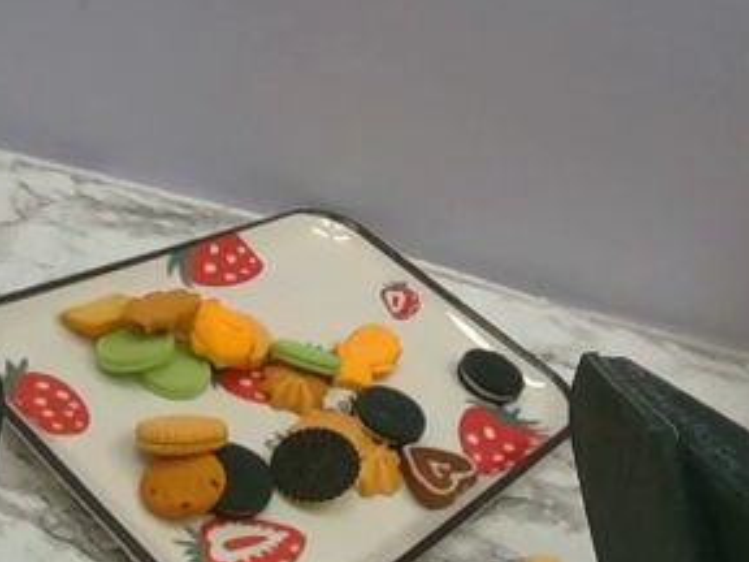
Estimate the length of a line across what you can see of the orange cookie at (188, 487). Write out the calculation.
True size ≈ 4.2 cm
Edges: (141, 487), (224, 487)
Size in pixels = 224 - 141 = 83 px
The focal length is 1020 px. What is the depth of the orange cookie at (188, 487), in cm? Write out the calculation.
Depth = focal length · true size / size in pixels = 1020 · 4.2 / 83 = 51.6 cm
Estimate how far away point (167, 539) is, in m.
0.501
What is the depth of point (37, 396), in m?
0.550
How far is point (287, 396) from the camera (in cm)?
60.9
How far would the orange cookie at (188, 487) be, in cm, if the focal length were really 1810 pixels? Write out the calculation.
Depth = focal length · true size / size in pixels = 1810 · 4.2 / 83 = 91.6 cm
